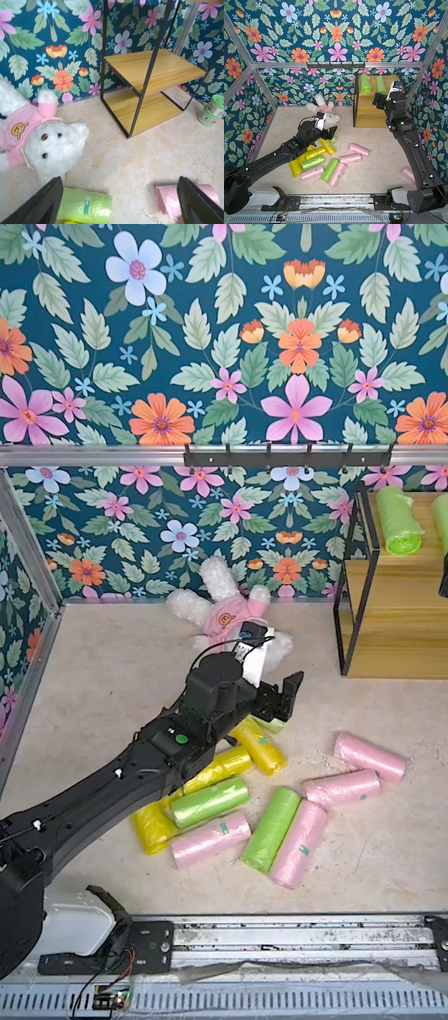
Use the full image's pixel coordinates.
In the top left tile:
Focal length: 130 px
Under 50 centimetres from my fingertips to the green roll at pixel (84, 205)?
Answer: Yes.
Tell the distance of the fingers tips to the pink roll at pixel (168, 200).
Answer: Approx. 0.239 metres.
